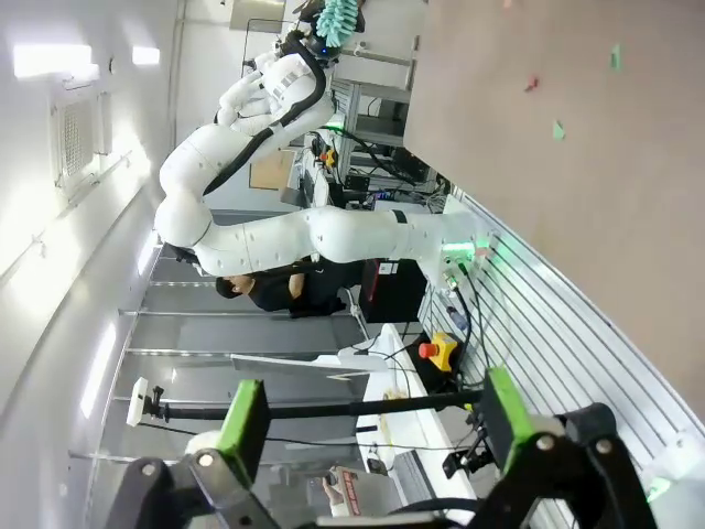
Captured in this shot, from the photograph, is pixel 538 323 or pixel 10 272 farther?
pixel 10 272

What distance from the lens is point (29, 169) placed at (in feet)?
5.707

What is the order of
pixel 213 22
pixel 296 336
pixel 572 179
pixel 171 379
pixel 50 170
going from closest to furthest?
pixel 572 179 < pixel 50 170 < pixel 171 379 < pixel 296 336 < pixel 213 22

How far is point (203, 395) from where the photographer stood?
345.4cm

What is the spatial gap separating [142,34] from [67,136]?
2.081 m

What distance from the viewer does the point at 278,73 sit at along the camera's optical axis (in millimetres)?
793

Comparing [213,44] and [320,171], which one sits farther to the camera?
[213,44]

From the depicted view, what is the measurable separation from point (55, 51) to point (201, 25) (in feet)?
12.640

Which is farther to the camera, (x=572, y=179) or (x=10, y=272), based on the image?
(x=10, y=272)

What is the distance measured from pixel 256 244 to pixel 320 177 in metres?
1.767

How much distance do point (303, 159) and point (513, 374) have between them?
2603 mm

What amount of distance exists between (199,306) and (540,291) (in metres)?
4.289

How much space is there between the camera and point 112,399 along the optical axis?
2.934 meters

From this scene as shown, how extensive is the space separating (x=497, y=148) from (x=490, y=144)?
0.066 ft

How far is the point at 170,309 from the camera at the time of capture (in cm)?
420.1

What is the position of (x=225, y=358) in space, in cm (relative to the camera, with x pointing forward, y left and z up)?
(389.8, 133.0, -89.2)

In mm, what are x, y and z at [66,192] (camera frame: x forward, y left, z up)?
(2281, 2060, 577)

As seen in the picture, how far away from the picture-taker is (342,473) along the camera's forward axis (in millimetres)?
1016

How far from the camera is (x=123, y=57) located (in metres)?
2.991

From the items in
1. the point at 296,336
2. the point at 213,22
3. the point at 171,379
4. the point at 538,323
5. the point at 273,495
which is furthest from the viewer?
the point at 213,22

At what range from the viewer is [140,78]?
11.857 feet

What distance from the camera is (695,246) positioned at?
11.11 inches

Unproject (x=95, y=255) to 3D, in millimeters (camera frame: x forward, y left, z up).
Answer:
(2992, 2286, 156)
